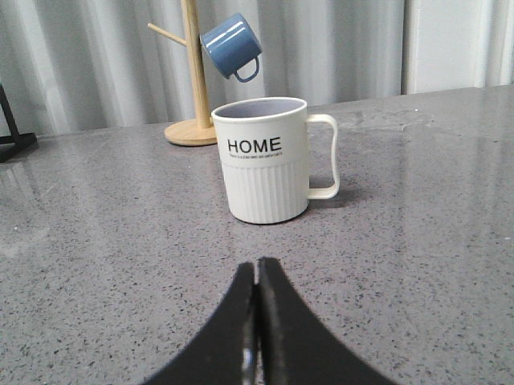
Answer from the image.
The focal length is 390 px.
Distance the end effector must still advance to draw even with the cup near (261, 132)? approximately 0.181 metres
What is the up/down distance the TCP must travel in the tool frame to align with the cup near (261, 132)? up 0.006 metres
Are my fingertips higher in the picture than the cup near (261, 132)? no
